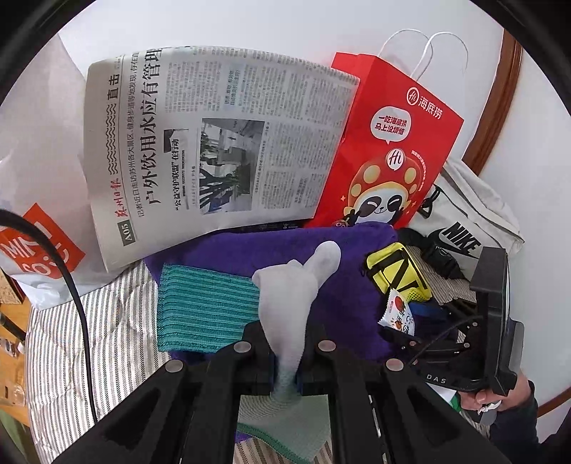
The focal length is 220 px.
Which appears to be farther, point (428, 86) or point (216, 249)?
point (428, 86)

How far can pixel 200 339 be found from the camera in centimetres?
15.8

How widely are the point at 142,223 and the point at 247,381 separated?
16.4cm

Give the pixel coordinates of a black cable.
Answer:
(64, 267)

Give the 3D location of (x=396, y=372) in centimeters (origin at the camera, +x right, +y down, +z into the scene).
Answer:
(4.1, 4.5, 6.1)

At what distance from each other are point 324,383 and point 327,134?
0.233 metres

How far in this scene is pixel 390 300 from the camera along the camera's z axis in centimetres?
24.2

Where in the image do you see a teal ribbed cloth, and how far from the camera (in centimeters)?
(207, 308), 18.0 centimeters

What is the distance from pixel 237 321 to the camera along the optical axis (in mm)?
189

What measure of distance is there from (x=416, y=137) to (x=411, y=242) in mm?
224

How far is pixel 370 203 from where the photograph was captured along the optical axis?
31.1 centimetres

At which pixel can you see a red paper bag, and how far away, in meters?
[389,150], 0.253 meters

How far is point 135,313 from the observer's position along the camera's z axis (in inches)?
7.76

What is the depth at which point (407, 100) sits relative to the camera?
0.643ft

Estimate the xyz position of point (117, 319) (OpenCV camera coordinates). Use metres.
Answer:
(-0.184, 0.081, 0.185)

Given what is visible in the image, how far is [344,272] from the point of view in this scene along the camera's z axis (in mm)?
298

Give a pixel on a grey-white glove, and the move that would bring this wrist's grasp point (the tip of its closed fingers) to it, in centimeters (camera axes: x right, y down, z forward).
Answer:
(289,296), offset (0.4, -0.9, -1.5)

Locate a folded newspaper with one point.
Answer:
[214, 142]

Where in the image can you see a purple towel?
(349, 285)

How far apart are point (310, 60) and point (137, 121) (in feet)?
0.726

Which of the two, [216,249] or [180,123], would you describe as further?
[216,249]

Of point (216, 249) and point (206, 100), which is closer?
point (206, 100)

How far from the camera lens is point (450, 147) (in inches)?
10.43
